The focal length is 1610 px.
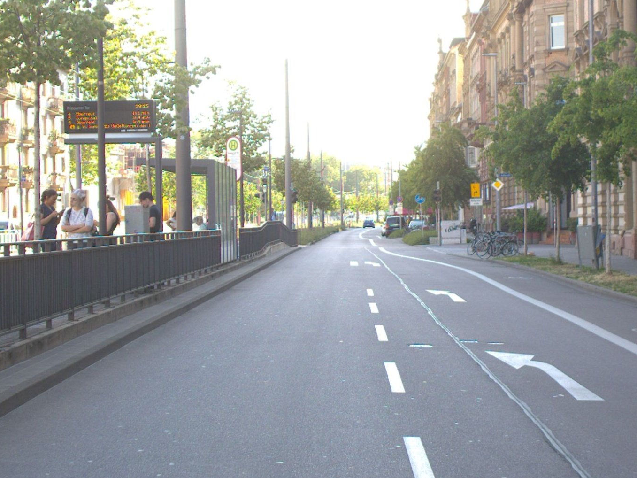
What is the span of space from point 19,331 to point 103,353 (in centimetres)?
153

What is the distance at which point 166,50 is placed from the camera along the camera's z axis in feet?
105

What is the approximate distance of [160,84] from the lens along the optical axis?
3289 centimetres

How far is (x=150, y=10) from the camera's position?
32026mm

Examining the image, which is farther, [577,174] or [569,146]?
[577,174]

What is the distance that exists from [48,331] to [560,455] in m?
7.63

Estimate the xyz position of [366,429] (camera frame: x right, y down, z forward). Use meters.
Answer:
(0.36, 1.41, 11.99)

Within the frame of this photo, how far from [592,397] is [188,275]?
16044mm

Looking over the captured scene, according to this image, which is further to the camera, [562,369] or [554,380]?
[562,369]

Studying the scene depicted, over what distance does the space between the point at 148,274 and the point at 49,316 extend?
25.3 ft

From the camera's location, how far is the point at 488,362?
17.7m

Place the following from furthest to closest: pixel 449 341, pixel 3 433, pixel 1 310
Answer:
pixel 449 341, pixel 1 310, pixel 3 433

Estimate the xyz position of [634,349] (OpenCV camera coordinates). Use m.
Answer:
(3.89, 1.35, 19.75)

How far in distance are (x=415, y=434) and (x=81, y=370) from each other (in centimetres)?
453

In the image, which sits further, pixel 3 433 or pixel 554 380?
pixel 554 380

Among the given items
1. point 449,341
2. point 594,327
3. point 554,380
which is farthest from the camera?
point 594,327

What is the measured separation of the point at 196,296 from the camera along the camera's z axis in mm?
28403

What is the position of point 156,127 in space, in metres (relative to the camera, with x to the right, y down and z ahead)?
(-2.93, -2.00, 29.14)

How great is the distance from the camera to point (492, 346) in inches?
780

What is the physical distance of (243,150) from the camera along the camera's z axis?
4963 centimetres

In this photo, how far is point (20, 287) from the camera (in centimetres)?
1544

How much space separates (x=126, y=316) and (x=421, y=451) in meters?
11.0

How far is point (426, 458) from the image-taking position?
10.6m
